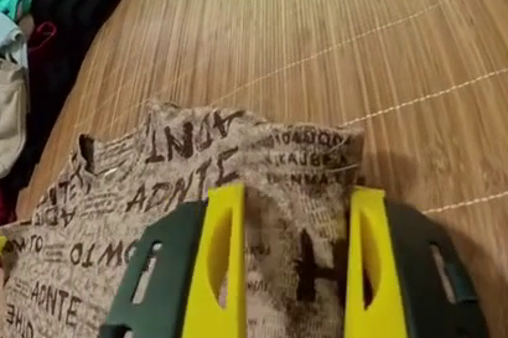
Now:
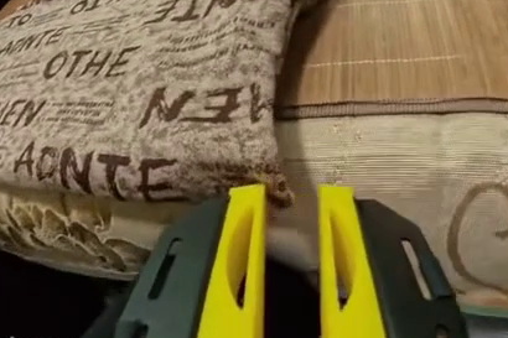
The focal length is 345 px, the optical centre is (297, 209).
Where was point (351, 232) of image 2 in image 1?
moved
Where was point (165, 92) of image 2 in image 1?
out of view
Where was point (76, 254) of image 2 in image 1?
out of view
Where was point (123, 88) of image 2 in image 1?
out of view
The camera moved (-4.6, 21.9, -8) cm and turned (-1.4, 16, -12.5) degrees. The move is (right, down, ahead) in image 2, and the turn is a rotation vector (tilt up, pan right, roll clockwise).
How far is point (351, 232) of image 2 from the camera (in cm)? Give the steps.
Match in image 1: it moved, so can't triangulate
Depth ~ 9.6 cm
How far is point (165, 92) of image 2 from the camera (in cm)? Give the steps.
Match in image 1: out of view, so can't triangulate
Depth ~ 20.3 cm
